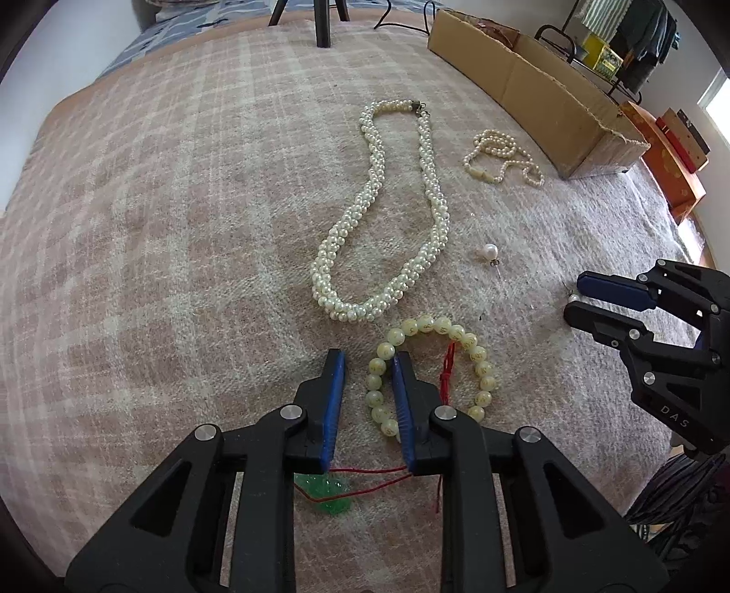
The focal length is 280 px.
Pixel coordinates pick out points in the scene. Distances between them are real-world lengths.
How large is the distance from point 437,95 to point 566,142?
0.117m

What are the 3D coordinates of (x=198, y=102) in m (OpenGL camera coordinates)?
(-0.142, 0.158, -0.168)

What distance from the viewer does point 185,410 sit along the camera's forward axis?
9.8 centimetres

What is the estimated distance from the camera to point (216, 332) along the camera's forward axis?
4.41 inches

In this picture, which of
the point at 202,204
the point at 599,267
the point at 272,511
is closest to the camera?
the point at 272,511

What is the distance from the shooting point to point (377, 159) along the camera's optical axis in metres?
0.150

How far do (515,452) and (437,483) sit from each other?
5.8 cm

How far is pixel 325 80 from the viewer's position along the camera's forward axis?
0.189 meters

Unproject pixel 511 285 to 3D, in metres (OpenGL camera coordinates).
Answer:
(0.078, 0.001, -0.138)

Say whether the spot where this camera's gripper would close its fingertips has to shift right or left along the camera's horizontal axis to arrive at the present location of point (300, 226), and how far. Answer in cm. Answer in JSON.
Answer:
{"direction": "left", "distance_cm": 3.2}

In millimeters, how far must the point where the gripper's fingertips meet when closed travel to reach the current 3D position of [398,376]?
31

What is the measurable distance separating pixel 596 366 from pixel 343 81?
28.2 cm

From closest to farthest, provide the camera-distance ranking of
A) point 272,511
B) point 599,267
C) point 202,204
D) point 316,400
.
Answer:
point 272,511, point 316,400, point 202,204, point 599,267

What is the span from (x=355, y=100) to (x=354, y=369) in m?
0.188

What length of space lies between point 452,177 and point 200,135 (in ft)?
0.578

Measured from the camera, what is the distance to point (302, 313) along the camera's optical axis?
0.397 feet

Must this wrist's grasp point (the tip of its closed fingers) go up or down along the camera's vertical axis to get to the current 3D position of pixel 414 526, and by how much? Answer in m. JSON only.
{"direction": "down", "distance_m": 0.073}

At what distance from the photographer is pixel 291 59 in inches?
8.05

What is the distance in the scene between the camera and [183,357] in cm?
10.5

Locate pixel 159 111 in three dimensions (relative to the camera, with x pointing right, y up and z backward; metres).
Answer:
(-0.186, 0.159, -0.162)

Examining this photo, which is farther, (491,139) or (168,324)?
(491,139)

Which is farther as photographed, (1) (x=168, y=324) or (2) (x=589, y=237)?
(2) (x=589, y=237)

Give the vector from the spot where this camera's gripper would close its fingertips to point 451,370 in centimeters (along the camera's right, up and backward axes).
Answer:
(3.9, -0.2, 1.1)

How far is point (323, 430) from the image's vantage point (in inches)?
2.81

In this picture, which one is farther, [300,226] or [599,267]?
[599,267]

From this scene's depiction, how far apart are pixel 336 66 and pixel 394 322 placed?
0.237 m

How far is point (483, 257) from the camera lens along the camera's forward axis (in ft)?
0.463
